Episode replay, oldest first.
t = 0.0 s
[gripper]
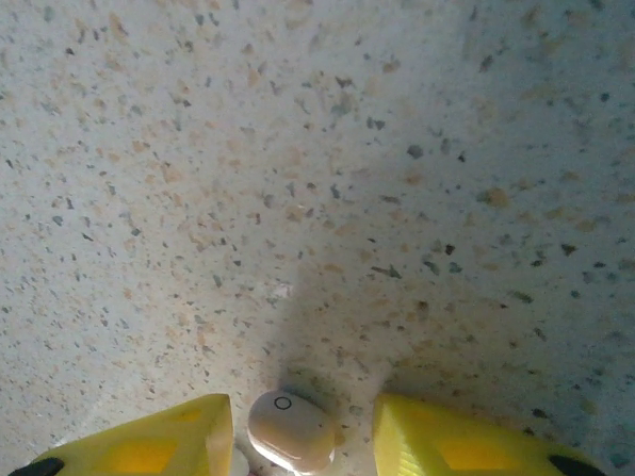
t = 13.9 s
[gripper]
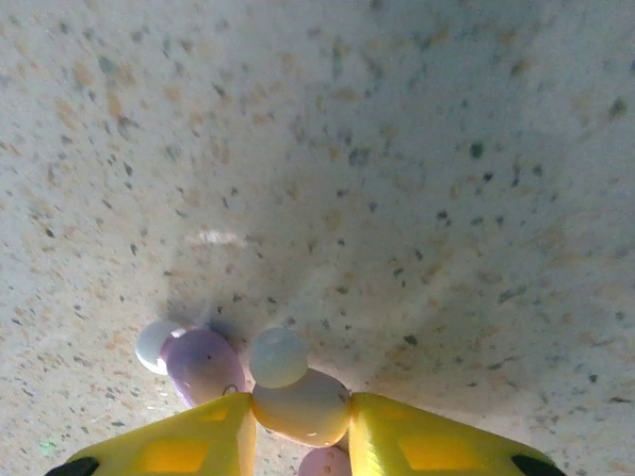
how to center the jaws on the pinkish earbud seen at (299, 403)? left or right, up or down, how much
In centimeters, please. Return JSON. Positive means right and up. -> {"right_cm": 0.0, "up_cm": 0.8}
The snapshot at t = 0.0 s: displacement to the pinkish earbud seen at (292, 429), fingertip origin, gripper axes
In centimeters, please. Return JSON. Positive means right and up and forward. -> {"right_cm": -0.2, "up_cm": -0.4, "forward_cm": -0.1}
